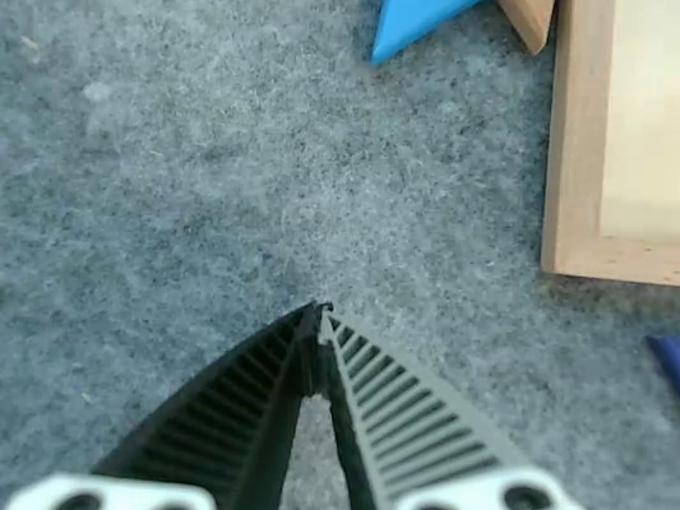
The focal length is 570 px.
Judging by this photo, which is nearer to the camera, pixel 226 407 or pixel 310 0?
pixel 226 407

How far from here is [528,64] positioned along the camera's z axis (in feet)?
0.451

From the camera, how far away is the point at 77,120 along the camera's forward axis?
13.3cm

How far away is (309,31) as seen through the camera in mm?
136

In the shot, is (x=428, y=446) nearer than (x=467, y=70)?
Yes

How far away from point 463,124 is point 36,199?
10.1 cm

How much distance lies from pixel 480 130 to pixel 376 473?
0.286 feet

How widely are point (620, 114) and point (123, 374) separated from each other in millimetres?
131

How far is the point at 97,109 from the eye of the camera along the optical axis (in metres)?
0.134

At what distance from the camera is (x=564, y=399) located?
5.36 inches

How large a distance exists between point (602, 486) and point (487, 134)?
0.086 meters

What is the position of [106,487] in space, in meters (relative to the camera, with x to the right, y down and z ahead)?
(-0.029, 0.029, 0.073)

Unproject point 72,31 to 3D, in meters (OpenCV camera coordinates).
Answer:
(-0.063, -0.052, 0.133)

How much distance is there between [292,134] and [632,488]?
114 mm

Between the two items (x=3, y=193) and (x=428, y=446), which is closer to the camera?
(x=428, y=446)

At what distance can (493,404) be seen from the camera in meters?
0.136

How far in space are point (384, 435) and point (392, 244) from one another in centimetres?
5.8

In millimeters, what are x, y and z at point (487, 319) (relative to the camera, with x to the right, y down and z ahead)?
(35, 15, 136)

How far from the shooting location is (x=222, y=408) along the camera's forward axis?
0.314ft

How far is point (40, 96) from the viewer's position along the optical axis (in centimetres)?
13.3

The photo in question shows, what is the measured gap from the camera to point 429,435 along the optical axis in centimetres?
8.6
